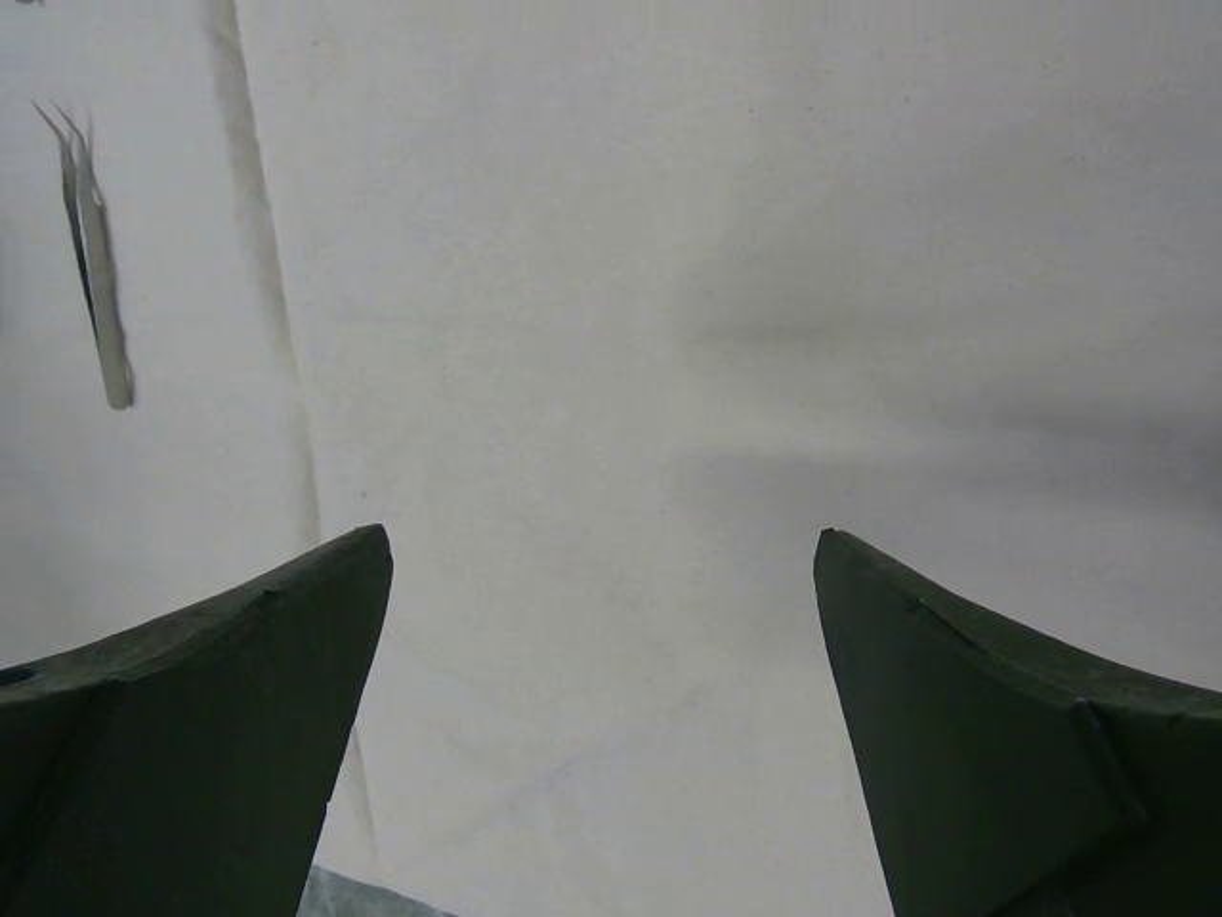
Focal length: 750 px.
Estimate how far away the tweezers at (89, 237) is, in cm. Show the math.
Actual size ≈ 11.9 cm
Edges: (57, 106), (130, 405)
Size in the image = √((130 - 57)² + (405 - 106)²) = 308 px
Distance from the camera = focal length × actual size / size in the image = 750 × 11.9 / 308 = 29.0 cm
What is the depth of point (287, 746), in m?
0.106
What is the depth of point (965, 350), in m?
0.188
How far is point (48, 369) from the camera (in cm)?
33.7
